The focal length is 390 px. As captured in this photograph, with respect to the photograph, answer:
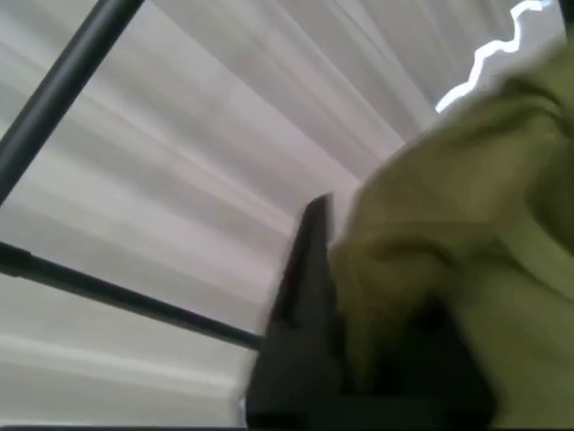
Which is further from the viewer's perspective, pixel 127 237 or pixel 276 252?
pixel 276 252

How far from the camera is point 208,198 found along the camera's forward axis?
3.673 feet

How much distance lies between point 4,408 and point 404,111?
1.459m

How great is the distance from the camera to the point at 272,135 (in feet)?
3.740

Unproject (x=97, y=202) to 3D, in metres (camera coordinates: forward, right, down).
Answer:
(0.973, -0.461, -0.030)

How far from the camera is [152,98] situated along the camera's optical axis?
0.938m

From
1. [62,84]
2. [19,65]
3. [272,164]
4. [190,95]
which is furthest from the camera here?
[272,164]

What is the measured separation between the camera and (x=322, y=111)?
47.08 inches

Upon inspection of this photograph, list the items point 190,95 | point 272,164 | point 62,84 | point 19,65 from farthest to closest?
point 272,164
point 190,95
point 19,65
point 62,84

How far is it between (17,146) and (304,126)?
0.940 meters

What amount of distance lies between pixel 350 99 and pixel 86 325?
1.009 metres

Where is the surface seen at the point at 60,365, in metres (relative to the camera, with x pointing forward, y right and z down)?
(1.085, -0.617, 0.411)

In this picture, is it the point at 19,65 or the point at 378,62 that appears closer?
the point at 19,65

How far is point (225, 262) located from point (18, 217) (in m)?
0.548

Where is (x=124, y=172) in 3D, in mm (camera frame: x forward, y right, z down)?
(977, -396, -104)

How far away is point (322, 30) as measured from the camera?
42.50 inches

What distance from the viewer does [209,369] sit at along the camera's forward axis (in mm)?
1359

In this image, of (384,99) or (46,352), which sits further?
(384,99)

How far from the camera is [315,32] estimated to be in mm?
1071

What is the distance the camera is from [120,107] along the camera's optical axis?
0.911 m

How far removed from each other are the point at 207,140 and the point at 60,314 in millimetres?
591

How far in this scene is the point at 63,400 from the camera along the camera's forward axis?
3.649 feet

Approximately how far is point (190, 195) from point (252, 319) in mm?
501
